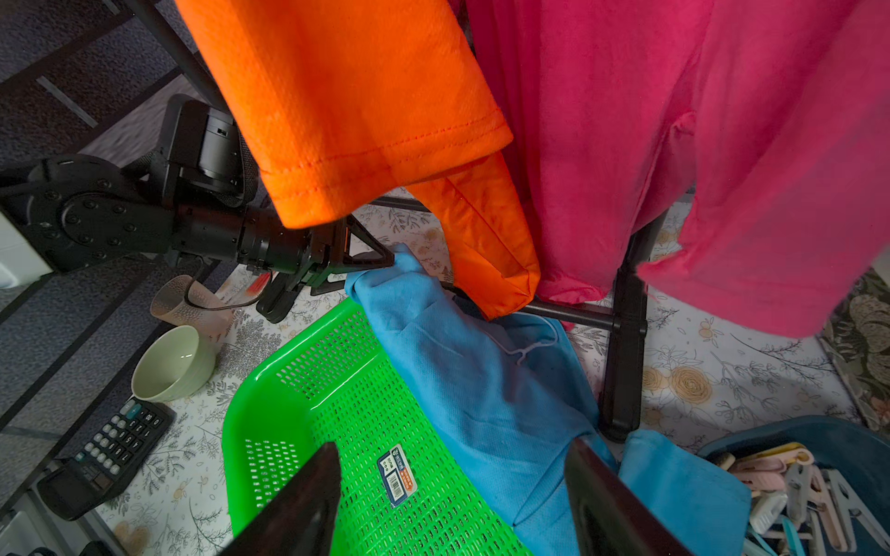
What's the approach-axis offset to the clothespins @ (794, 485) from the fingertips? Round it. around 11 cm
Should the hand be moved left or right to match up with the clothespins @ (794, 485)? right
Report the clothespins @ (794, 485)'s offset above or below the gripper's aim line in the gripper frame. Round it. down 18 cm
